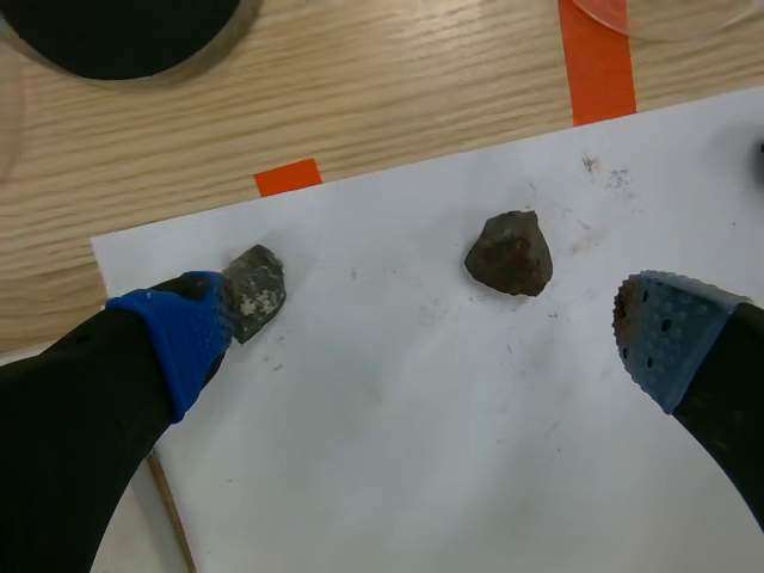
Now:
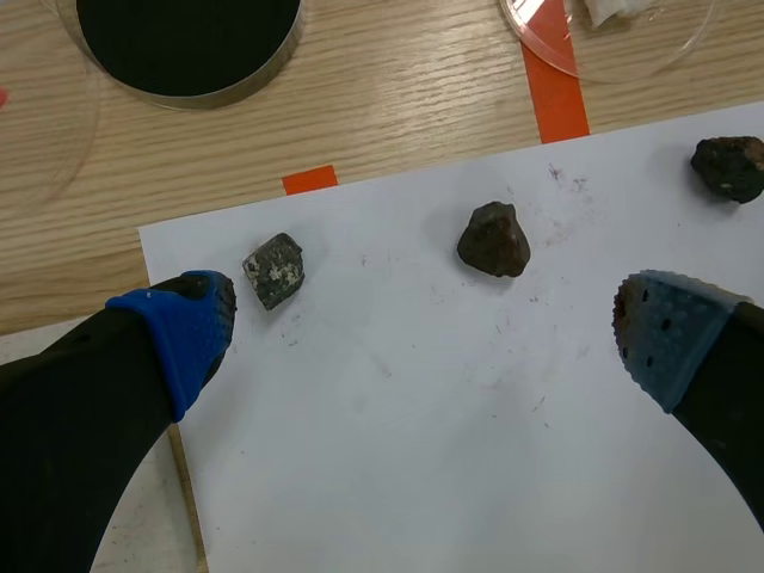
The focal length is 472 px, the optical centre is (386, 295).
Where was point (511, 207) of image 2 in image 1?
[532, 214]
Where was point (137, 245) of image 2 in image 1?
[92, 259]
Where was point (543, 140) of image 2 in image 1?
[577, 121]
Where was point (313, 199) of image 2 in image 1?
[293, 201]
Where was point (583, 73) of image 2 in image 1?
[634, 28]
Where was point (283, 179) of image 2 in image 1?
[256, 177]
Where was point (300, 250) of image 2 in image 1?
[279, 265]
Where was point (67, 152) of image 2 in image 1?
out of view
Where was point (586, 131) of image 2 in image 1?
[633, 108]
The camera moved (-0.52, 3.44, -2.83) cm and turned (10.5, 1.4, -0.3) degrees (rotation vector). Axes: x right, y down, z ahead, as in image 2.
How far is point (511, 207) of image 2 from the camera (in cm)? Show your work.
Same point in image 1: (532, 214)
Lens distortion: small
With the camera's turn undone = (532, 214) rotated by (-10.5, -1.4, 0.3) degrees = (518, 302)
Disparity in y = 302 − 207 = 95 px
Pixels from centre = 302 − 295 = 7 px
Depth = (focal length × move down − pixels from centre × move ahead) / disparity = (472 × 3.44 − 7 × (-2.83)) / 95 = (1623.68 − (-19.81)) / 95 = 1643.49 / 95 = 17.3 cm
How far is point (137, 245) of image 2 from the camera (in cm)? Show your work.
Same point in image 1: (92, 259)
Lens distortion: small
With the camera's turn undone = (92, 259) rotated by (-10.5, -1.4, 0.3) degrees = (75, 344)
Disparity in y = 344 − 245 = 99 px
Pixels from centre = 344 − 295 = 49 px
Depth = (focal length × move down − pixels from centre × move ahead) / disparity = (472 × 3.44 − 49 × (-2.83)) / 99 = (1623.68 − (-138.67)) / 99 = 1762.35 / 99 = 17.8 cm
